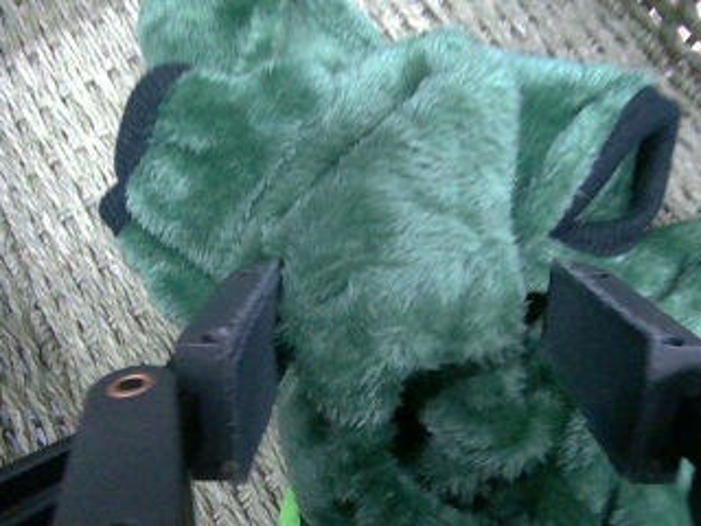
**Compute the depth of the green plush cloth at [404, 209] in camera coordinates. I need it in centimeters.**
8.7 centimeters

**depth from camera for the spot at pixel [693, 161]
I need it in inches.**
6.5 inches

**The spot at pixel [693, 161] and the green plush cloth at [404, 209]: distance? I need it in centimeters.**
14.2 centimeters

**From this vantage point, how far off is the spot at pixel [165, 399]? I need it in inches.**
2.5 inches

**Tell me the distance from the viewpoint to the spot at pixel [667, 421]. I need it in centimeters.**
6.7 centimeters

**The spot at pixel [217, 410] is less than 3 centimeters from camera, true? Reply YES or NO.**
NO

